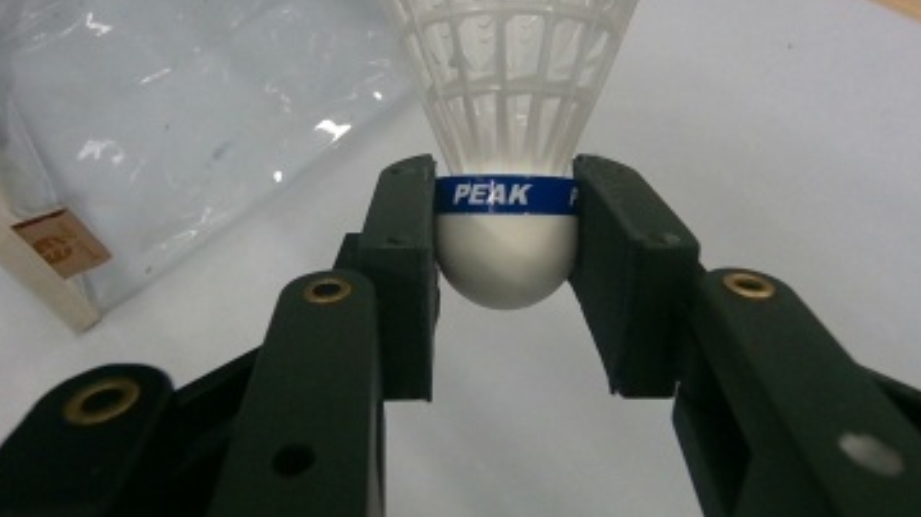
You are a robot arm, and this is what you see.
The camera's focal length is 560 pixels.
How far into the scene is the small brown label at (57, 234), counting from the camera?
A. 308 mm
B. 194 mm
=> B
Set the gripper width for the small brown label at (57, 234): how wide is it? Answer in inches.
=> 0.7 in
